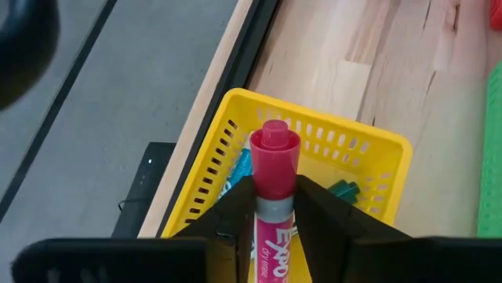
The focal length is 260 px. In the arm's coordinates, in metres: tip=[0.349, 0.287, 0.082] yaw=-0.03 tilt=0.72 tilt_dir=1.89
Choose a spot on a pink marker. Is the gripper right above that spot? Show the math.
Pink marker: pixel (273, 200)
Spot straight below the gripper: (276, 188)
Offset right in the image ≈ 0.000 m
Offset up in the image ≈ -0.006 m
Image right, in the arm's axes = (cos(yaw), sin(yaw)) = (cos(-0.03), sin(-0.03)) = (1.000, -0.030)
Image up, in the arm's axes = (-sin(yaw), cos(yaw)) = (0.030, 1.000)
Move = offset right * image right + offset up * image up = 0.000 * (1.000, -0.030) + (-0.006) * (0.030, 1.000) = (0.000, -0.006) m
Goal = tip + move = (0.349, 0.287) + (0.000, -0.006) = (0.349, 0.281) m
Distance to move = sqrt(0.000^2 + (-0.006)^2) = 0.006 m
Lined up (within 0.02 m)? 0.006 < 0.02, so yes
